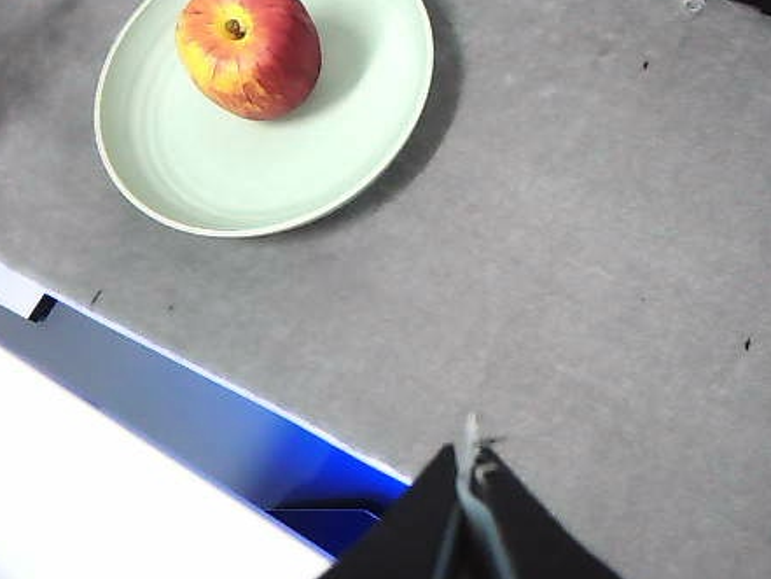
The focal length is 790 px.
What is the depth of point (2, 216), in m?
0.474
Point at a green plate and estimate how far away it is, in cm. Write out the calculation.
Location: (334, 91)
Edge pixels: (97, 84), (430, 84)
Apparent span = 430 − 97 = 333 px
Physical span ≈ 19.9 cm
Distance from the camera = focal length × physical span / apparent span = 790 × 19.9 / 333 = 47.2 cm
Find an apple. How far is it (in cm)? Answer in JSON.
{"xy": [249, 44], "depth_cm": 40.3}
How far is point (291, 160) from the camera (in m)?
0.448
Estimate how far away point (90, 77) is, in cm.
49.8
